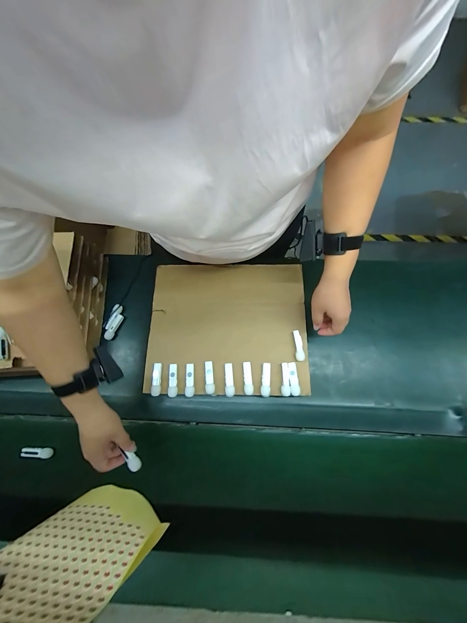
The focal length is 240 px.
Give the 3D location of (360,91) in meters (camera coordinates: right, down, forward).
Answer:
(0.099, -0.173, 0.185)

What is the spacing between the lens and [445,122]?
1.636m

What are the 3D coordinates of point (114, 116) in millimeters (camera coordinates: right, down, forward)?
(-89, -145, 175)

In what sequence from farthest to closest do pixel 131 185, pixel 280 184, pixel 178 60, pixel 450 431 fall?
1. pixel 450 431
2. pixel 280 184
3. pixel 131 185
4. pixel 178 60

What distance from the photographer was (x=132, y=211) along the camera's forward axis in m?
0.251

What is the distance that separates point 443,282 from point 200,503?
763 millimetres

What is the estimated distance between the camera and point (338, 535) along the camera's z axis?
454mm

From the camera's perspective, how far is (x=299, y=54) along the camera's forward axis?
0.534ft

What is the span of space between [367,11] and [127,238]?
111.3cm

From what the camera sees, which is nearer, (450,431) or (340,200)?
(340,200)

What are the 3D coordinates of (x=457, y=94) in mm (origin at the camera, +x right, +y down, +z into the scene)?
(1432, -1387, 1508)

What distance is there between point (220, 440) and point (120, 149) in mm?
546

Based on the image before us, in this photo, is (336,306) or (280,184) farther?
(336,306)

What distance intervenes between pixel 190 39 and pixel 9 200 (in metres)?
0.187

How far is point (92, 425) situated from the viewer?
1.270ft

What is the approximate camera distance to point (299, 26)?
15.0 centimetres

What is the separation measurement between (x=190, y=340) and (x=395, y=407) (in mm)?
472

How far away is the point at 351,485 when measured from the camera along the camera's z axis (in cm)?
48.4

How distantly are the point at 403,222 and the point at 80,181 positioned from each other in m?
1.850

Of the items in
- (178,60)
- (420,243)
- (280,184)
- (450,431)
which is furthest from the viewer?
(420,243)

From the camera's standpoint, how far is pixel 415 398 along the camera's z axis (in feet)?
1.694

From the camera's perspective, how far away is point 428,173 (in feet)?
5.167

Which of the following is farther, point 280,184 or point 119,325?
point 119,325
